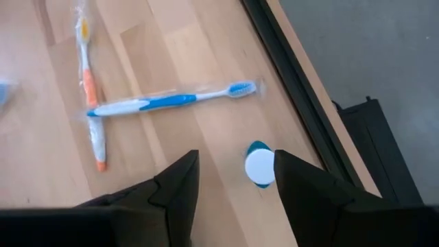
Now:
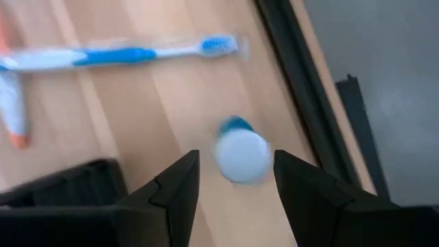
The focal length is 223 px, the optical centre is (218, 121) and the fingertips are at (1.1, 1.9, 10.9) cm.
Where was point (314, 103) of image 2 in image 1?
[319, 126]
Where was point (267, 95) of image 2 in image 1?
[283, 124]
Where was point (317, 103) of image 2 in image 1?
[321, 126]
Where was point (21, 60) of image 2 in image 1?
[103, 108]
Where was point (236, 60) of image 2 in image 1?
[256, 98]
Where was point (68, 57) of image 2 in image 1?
[135, 104]
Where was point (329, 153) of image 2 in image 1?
[335, 164]
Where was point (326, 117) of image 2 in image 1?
[328, 135]
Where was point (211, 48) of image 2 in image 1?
[236, 90]
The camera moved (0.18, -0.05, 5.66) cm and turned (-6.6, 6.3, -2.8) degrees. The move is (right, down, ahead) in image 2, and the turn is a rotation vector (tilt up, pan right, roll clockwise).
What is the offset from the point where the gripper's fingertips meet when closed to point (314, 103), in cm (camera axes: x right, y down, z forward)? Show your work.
In image 1: (319, 126)
Lens distortion: small
Without the rotation = (319, 126) rotated by (6.6, -6.3, 2.8) degrees = (291, 105)
Disparity in x = 291 − 314 = -23 px
Pixels from centre = 291 − 218 = 73 px
Depth = (focal length × move right − pixels from centre × move ahead) / disparity = (223 × 0.18 − 73 × 5.66) / (-23) = (40.14 − 413.18) / (-23) = -373.04 / (-23) = 16.2 cm
Right of the camera = (x − centre x) × depth / focal length = (314 − 218) × 16.2 / 223 = 7.0 cm
Down from the camera = (y − centre y) × depth / focal length = (103 − 121) × 16.2 / 223 = -1.3 cm
Offset = (right, down, depth) − fingertips = (7.0, -1.3, 16.2) − (1.1, 1.9, 10.9) = (5.9, -3.2, 5.3) cm
Would closing now pinch that exact spot? no
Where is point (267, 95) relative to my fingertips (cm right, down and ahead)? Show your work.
In image 1: (283, 124)
Lens distortion: small
Without the rotation = (283, 124) rotated by (6.6, -6.3, 2.8) degrees = (258, 101)
Disparity in x = 258 − 267 = -9 px, too small to triangulate
Depth by eye ≈ 18.2 cm
Right of the camera = (x − centre x) × depth / focal length = (267 − 218) × 18.2 / 223 = 4.0 cm
Down from the camera = (y − centre y) × depth / focal length = (95 − 121) × 18.2 / 223 = -2.1 cm
Offset = (right, down, depth) − fingertips = (4.0, -2.1, 18.2) − (1.1, 1.9, 10.9) = (2.9, -4.0, 7.3) cm
Would closing now pinch that exact spot? no
